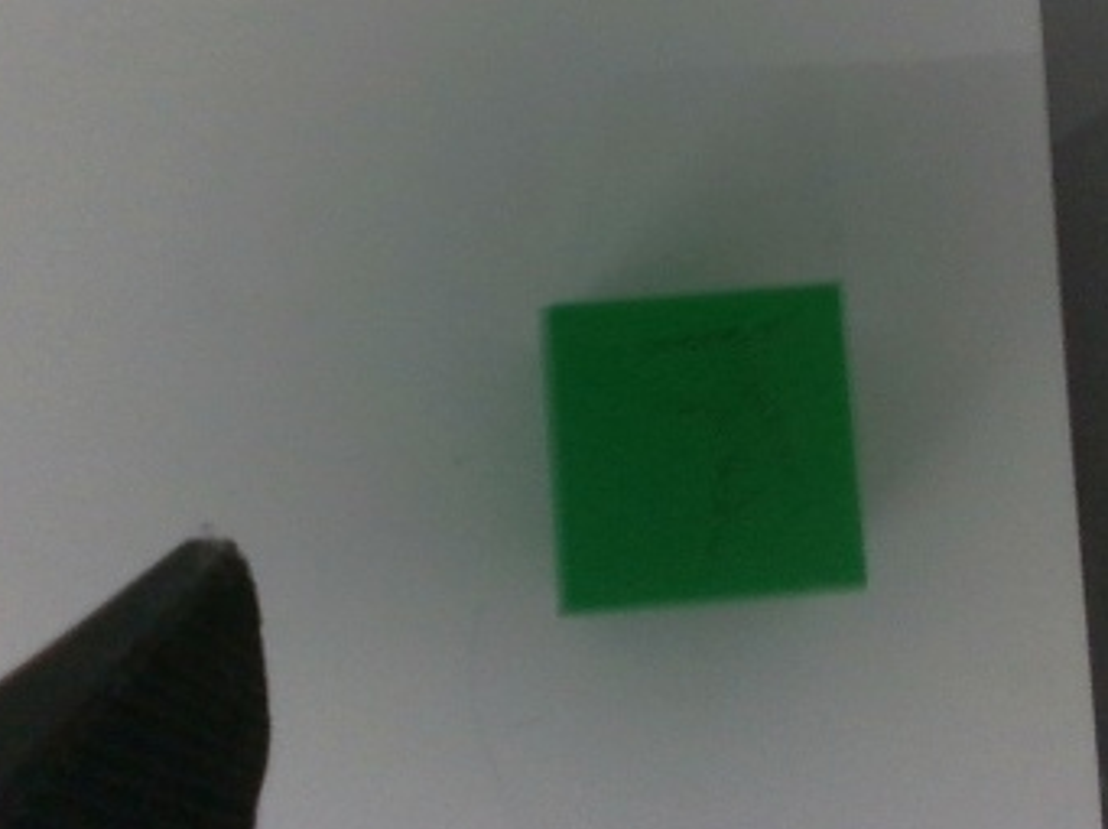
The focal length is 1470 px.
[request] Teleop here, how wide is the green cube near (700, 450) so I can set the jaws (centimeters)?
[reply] 4.8
